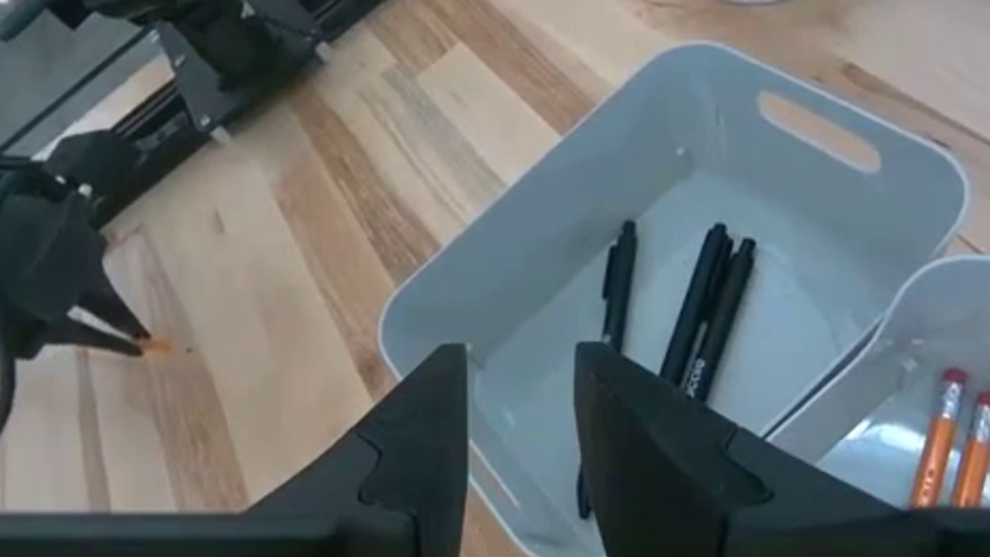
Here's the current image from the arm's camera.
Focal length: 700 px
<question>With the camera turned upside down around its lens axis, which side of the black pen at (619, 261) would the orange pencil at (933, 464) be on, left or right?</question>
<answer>left</answer>
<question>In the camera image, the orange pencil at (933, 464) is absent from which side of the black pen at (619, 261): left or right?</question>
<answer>left</answer>
